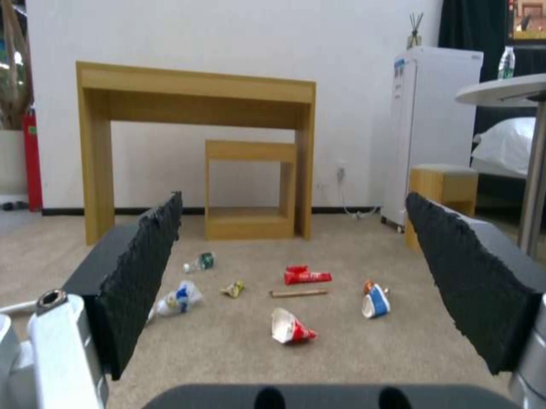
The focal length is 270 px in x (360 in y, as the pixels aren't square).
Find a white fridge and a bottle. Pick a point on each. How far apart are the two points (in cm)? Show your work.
White fridge: at (431, 125), depth ≈ 200.3 cm
Bottle: at (205, 262), depth ≈ 136.9 cm
Gap in the image plane ≈ 164.8 cm
Depth gap = 200.3 - 136.9 = 63.4 cm
Total distance = √(gap in the image plane² + depth gap²) = √(164.8² + 63.4²) = 176.6 cm
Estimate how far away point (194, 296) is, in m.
1.063
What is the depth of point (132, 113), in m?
1.874
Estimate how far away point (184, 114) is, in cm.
193.5
